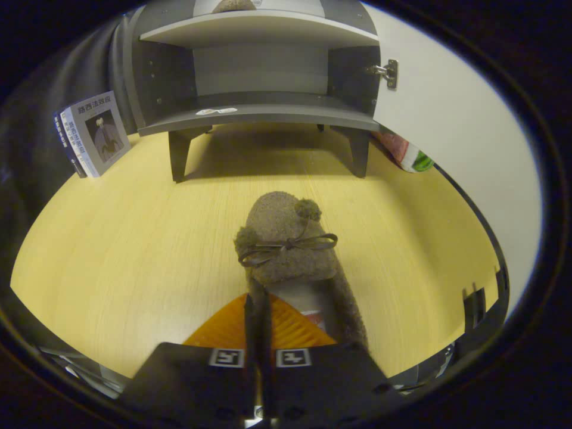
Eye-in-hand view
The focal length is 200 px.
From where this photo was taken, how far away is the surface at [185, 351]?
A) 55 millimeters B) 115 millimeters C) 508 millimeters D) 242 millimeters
A
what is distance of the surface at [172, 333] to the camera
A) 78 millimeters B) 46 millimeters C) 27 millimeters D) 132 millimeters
D
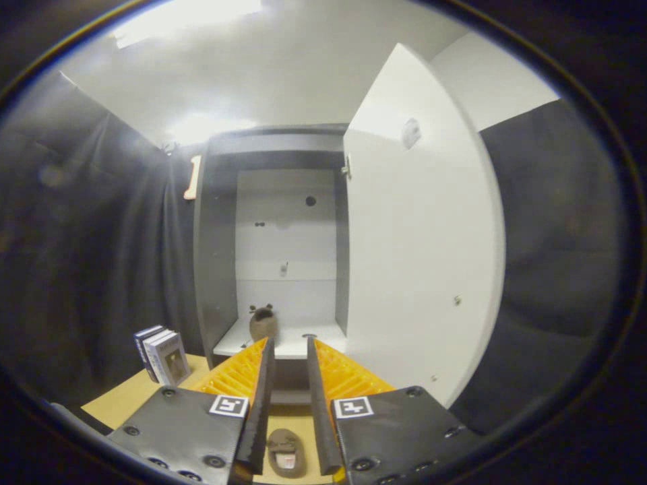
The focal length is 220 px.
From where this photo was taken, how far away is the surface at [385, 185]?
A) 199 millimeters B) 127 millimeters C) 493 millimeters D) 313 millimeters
D
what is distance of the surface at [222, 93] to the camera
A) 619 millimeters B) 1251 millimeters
B
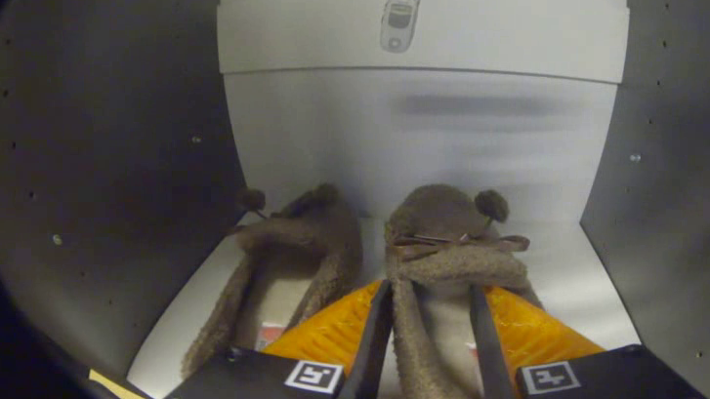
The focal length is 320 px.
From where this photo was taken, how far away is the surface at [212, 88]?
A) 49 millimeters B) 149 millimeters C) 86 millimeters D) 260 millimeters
D
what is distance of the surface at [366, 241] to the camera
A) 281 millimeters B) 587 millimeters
A
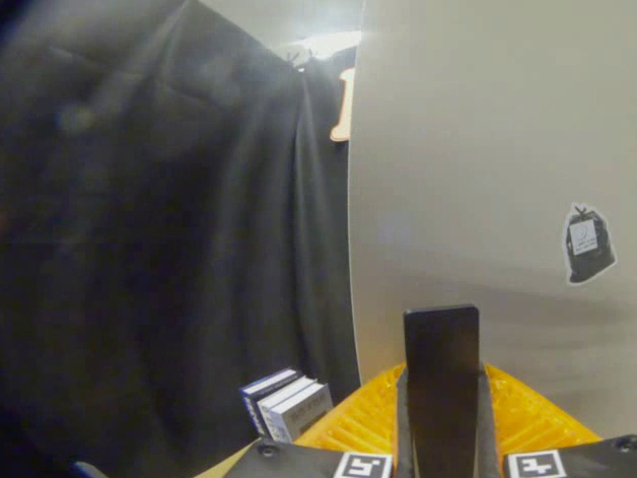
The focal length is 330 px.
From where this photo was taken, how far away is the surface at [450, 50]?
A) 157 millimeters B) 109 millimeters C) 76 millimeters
A
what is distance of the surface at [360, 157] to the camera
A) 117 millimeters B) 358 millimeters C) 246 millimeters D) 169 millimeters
D
